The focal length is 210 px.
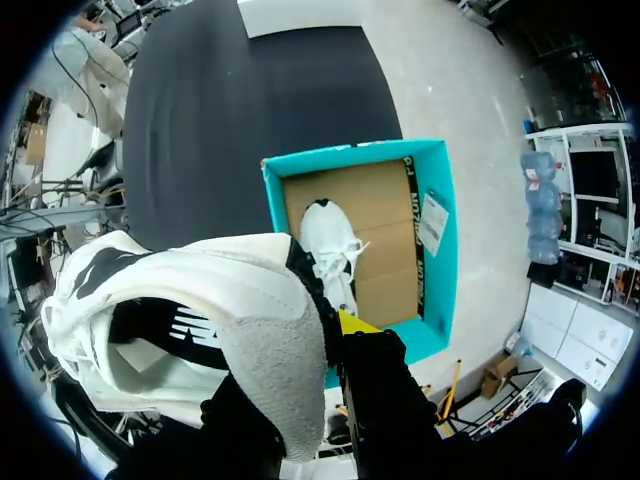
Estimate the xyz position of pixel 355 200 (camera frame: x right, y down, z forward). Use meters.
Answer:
(0.068, -0.072, 0.424)

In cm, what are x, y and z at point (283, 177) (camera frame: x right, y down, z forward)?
(-7.5, -11.5, 40.2)

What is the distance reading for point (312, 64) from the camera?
0.375m

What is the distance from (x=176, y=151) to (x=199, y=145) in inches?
2.51

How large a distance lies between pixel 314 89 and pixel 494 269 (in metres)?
1.994

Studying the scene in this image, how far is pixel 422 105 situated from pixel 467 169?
582 mm

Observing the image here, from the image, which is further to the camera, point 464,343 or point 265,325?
point 464,343

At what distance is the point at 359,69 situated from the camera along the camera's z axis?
0.387m

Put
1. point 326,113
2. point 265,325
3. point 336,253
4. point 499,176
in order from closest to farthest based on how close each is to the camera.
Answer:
1. point 265,325
2. point 336,253
3. point 326,113
4. point 499,176

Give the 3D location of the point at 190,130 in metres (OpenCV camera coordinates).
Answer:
(-0.297, -0.238, 0.369)

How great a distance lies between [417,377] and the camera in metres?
1.507

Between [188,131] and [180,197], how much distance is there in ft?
0.503

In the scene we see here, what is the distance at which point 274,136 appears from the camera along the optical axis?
0.396m

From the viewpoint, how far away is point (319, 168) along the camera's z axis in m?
0.384

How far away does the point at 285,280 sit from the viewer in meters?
0.086

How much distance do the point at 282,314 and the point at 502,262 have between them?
7.193ft

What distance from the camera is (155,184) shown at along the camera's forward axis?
0.376m

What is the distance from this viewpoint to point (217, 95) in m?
0.363

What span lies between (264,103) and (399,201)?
0.363 metres

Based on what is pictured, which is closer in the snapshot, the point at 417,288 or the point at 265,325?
the point at 265,325

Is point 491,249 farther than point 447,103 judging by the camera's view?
Yes

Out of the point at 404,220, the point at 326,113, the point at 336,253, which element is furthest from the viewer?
the point at 404,220

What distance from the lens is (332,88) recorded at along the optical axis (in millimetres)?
390
